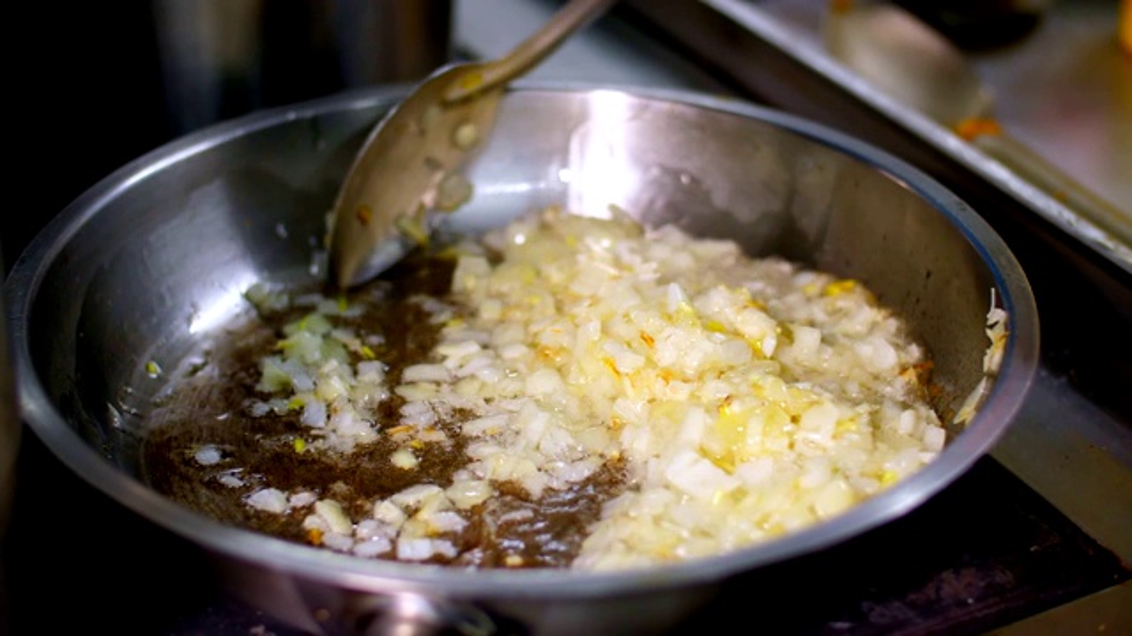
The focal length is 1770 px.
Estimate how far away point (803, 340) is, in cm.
48.8
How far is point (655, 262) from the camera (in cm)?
53.0
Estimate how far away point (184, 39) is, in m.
0.580
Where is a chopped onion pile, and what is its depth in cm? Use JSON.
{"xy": [619, 389], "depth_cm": 47.5}
